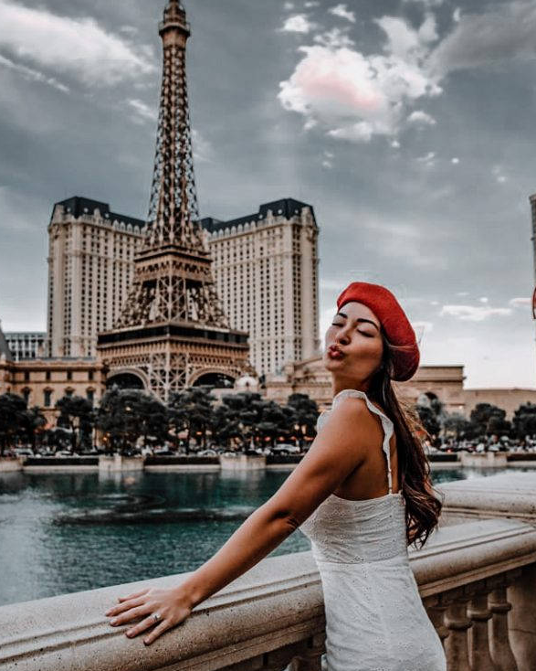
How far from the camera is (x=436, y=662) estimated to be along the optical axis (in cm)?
266

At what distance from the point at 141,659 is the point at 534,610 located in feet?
11.0

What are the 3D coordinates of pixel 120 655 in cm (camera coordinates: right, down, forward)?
(-47, 102, 231)

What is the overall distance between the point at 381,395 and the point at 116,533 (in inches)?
1195

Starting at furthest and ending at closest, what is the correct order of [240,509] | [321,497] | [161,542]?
[240,509]
[161,542]
[321,497]

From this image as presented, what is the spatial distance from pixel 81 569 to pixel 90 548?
3.51 metres

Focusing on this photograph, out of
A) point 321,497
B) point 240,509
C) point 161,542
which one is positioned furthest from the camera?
point 240,509

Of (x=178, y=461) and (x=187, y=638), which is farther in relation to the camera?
(x=178, y=461)

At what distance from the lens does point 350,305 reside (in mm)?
3196

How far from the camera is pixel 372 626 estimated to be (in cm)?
260

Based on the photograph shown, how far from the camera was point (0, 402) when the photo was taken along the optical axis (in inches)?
3002

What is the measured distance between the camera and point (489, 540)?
171 inches

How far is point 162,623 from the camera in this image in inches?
96.0

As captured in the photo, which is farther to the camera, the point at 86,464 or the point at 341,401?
the point at 86,464

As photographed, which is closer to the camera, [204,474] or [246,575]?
[246,575]

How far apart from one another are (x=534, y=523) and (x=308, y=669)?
245cm

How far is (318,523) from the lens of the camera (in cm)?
275

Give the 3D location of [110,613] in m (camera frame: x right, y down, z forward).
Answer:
(-0.53, 0.93, 2.42)

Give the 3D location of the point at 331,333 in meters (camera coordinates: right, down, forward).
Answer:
(0.28, -0.01, 3.22)

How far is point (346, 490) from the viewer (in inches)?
107

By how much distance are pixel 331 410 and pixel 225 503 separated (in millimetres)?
41045

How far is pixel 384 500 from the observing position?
8.97 feet

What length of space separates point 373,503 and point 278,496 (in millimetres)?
380
